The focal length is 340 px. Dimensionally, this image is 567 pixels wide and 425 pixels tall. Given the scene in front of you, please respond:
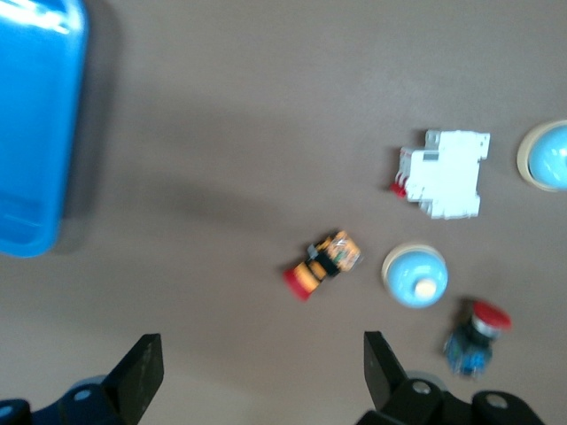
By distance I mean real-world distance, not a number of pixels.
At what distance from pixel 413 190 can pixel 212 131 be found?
0.197m

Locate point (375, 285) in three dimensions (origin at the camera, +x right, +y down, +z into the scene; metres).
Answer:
(0.098, 0.079, 0.375)

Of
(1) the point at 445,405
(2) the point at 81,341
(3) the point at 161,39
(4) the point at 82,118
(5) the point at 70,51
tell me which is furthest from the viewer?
(2) the point at 81,341

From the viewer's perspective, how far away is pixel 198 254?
1.215ft

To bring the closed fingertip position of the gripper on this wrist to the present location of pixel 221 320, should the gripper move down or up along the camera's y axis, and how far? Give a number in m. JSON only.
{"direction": "down", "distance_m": 0.064}

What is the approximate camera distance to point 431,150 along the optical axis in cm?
29.9

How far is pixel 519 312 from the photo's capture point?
380 millimetres

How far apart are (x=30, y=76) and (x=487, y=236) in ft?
1.568

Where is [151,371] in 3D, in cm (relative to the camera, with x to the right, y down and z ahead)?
(-5.4, 6.4, 13.8)

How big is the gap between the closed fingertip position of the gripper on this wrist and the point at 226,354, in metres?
0.273

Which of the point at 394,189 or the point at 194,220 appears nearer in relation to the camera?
the point at 394,189

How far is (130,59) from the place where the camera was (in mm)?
315

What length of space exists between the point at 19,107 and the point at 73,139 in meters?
0.055

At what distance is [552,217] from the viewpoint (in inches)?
13.65

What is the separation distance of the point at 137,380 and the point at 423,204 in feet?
0.947

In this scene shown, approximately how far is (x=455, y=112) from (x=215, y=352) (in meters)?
0.367

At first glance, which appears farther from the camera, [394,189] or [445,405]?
[394,189]

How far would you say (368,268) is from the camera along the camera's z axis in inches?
14.56

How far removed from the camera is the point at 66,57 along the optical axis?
0.941ft

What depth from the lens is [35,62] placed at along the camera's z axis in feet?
1.037

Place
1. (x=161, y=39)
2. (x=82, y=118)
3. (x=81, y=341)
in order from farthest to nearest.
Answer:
(x=81, y=341)
(x=82, y=118)
(x=161, y=39)

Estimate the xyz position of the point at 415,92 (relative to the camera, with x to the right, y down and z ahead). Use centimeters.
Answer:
(12.0, -11.3, 31.6)

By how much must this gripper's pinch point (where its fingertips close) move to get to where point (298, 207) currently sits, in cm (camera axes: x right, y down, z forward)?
(2.4, -6.6, 18.8)

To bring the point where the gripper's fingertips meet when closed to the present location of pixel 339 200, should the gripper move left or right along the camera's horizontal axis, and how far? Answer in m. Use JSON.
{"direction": "right", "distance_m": 0.066}

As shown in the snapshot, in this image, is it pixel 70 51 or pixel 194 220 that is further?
pixel 194 220

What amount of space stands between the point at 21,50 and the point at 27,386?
1.305ft

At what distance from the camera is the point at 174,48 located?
311 mm
